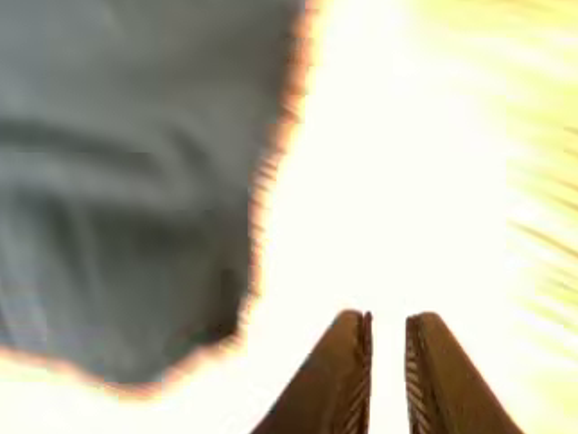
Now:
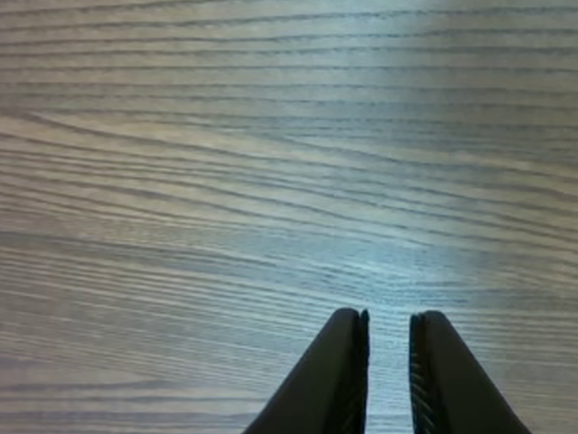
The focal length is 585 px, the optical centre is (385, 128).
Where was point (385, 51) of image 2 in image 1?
out of view
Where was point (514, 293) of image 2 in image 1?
out of view
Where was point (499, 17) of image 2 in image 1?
out of view
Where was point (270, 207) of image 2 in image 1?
out of view
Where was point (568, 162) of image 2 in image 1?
out of view
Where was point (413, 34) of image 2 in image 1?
out of view
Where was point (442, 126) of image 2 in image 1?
out of view
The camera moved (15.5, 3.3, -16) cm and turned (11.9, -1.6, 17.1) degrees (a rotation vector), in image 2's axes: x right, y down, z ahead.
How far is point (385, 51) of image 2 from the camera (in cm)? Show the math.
Match in image 1: out of view, so can't triangulate
Depth ≈ 27.4 cm
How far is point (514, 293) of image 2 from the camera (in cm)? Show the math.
Match in image 1: out of view, so can't triangulate
Depth ≈ 30.6 cm
